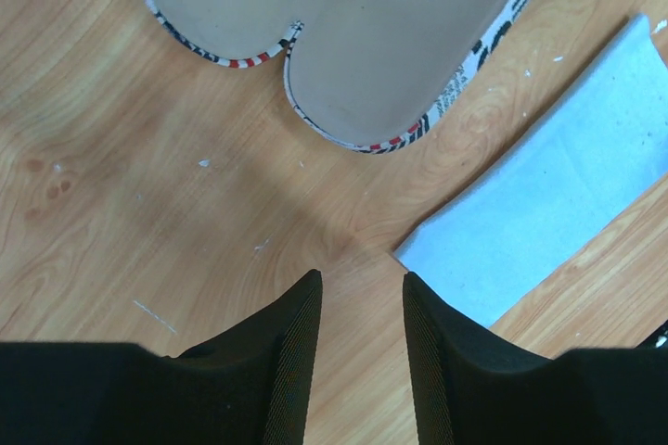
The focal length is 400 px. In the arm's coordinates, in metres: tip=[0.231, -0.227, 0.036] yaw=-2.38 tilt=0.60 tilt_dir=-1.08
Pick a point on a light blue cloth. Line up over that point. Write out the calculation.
Light blue cloth: pixel (623, 125)
Going straight down, the gripper lands at: (349, 250)
Error right in the image ≈ 0.123 m
Error up in the image ≈ 0.054 m
Image right, in the arm's axes = (cos(yaw), sin(yaw)) = (cos(-2.38), sin(-2.38)) = (-0.724, -0.690)
Image up, in the arm's axes = (-sin(yaw), cos(yaw)) = (0.690, -0.724)
Move = error right * image right + error up * image up = 0.123 * (-0.724, -0.690) + 0.054 * (0.690, -0.724) = (-0.052, -0.124) m
Goal = tip + move = (0.231, -0.227) + (-0.052, -0.124) = (0.179, -0.351) m
Length of the move = sqrt((-0.052)^2 + (-0.124)^2) = 0.134 m
Lined up before the move (within 0.02 m)? 0.134 >= 0.02, so no
